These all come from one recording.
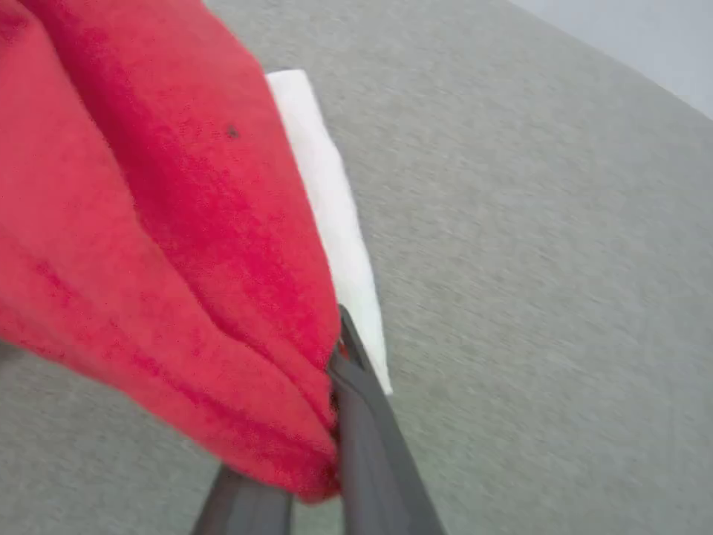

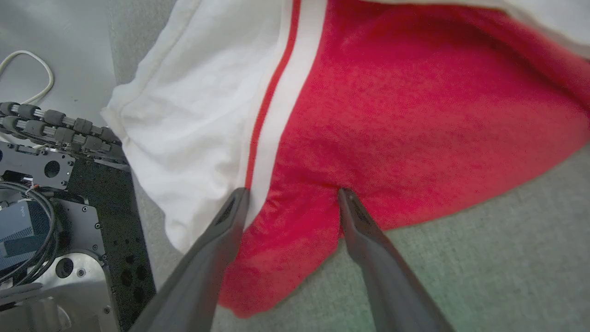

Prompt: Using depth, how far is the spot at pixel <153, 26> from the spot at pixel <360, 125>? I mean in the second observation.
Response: approximately 16.9 centimeters

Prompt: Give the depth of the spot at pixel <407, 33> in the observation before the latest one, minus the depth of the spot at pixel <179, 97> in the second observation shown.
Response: 8.7 centimeters

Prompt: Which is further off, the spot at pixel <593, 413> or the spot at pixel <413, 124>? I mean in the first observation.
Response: the spot at pixel <413, 124>

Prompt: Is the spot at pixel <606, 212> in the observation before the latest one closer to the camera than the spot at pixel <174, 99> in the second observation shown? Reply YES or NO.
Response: NO

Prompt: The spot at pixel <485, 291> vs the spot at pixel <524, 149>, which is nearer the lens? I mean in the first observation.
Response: the spot at pixel <485, 291>

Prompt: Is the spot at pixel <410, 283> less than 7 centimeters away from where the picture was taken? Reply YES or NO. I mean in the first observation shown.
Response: NO

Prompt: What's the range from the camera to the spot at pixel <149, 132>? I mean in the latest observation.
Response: approximately 13.6 centimeters

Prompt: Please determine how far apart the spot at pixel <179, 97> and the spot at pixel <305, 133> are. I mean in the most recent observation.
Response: approximately 8.7 centimeters

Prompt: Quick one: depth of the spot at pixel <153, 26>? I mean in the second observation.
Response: approximately 15.7 centimeters

